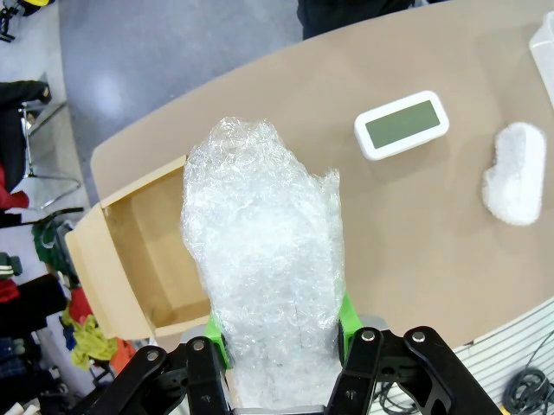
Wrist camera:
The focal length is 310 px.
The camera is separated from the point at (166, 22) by 144.4cm.
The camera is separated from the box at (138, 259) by 51.7cm.
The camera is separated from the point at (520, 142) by 35.9cm.
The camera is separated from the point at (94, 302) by 54.2cm.
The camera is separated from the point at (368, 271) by 48.9cm.
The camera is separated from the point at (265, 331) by 11.5cm.
